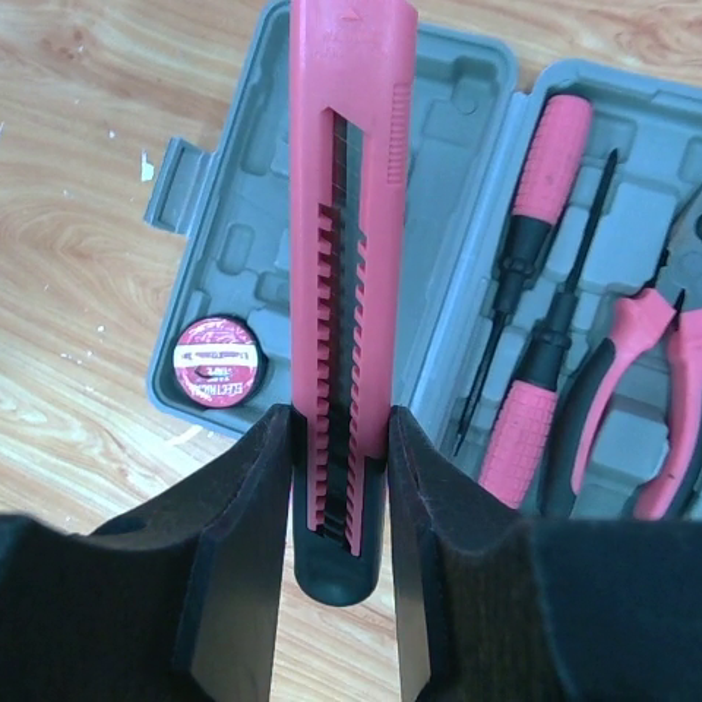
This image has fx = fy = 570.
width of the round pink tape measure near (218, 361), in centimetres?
around 4.3 cm
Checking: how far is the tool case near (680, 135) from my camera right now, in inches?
around 9.6 in
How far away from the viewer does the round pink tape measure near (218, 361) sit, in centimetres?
around 26.7 cm
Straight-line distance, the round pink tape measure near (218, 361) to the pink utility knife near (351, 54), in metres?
around 0.189 m
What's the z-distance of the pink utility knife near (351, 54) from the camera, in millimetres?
around 100 mm
